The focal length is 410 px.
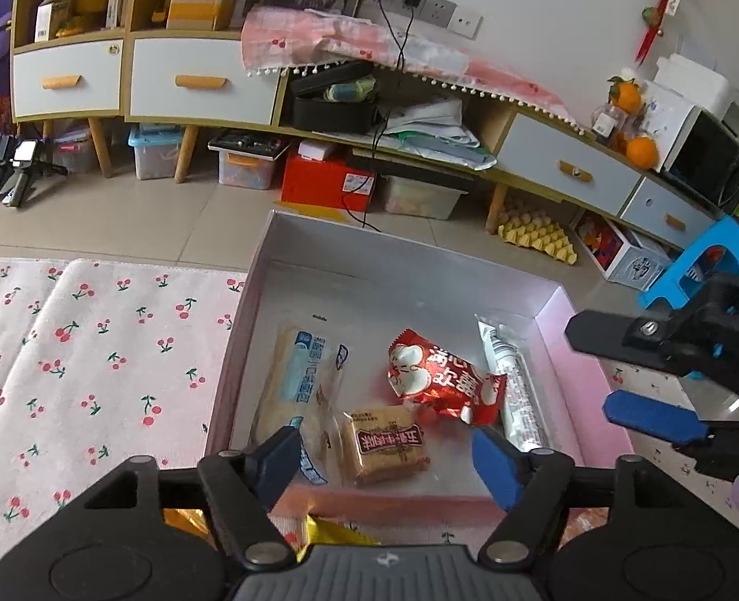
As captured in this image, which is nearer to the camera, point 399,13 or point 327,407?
point 327,407

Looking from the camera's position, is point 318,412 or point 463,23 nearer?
point 318,412

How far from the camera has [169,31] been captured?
0.667 meters

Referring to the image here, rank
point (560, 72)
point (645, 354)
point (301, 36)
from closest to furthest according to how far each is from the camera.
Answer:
point (645, 354) → point (301, 36) → point (560, 72)

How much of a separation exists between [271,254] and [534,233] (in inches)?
42.28

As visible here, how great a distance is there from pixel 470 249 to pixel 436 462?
90.4 cm

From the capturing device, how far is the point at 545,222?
4.120 feet

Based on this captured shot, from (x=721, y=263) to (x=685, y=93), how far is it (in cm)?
63.1

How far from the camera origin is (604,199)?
103.9 cm

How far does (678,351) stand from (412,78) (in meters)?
1.002

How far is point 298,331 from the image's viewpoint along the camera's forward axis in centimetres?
23.9

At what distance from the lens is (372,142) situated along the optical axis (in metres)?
0.900

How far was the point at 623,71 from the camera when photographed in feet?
3.120

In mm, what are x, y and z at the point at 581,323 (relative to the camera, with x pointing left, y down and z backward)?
(-80, 7, -139)

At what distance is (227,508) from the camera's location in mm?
70

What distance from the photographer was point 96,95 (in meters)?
0.727

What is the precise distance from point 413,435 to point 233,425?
0.093 metres

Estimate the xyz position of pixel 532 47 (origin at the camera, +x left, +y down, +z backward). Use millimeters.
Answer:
(-471, -772, -981)

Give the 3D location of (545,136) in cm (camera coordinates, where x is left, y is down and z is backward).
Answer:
(-43.7, -42.5, -90.7)

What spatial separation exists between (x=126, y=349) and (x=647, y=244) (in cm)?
143.7

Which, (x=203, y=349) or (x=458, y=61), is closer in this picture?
(x=203, y=349)

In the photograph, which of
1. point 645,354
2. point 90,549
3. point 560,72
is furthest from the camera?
point 560,72

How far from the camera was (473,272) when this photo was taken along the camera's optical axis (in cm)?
32.1
